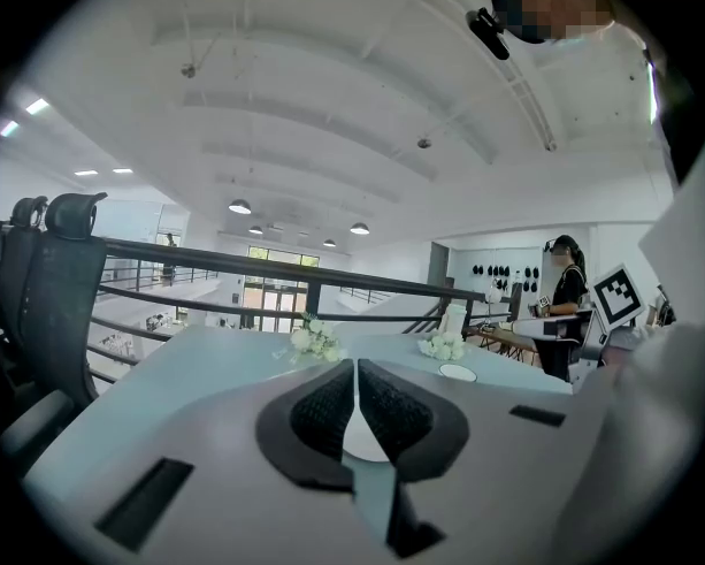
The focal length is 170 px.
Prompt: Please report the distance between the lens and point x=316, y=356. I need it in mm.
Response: 481 millimetres

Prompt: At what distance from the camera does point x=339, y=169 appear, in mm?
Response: 3717 millimetres

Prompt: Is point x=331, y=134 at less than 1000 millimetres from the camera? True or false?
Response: False

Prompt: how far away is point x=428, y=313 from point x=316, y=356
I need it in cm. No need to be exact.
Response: 310 centimetres

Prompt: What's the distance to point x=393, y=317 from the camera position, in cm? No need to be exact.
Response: 103 centimetres

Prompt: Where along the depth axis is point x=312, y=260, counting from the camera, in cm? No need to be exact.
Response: 659 centimetres

